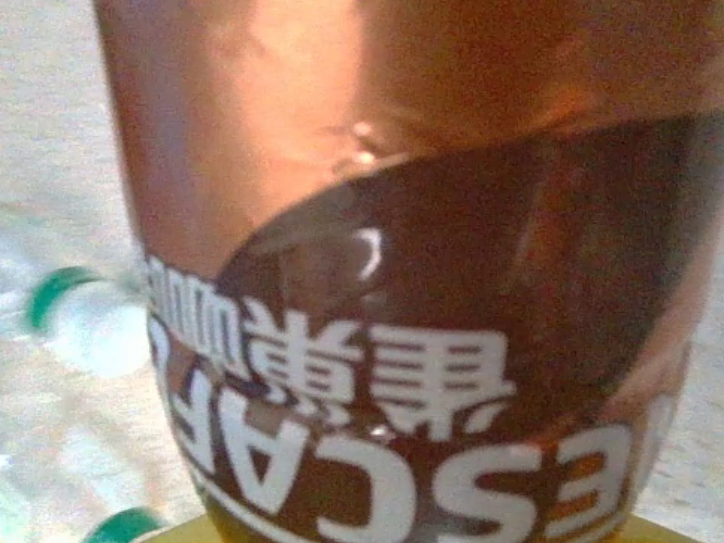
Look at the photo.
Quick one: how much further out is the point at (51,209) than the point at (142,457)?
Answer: 2.9 inches.
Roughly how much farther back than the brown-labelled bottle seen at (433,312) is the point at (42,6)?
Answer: 13.9 inches.
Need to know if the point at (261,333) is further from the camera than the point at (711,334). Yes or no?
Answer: No.
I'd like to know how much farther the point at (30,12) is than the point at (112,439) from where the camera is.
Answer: 3.6 inches.
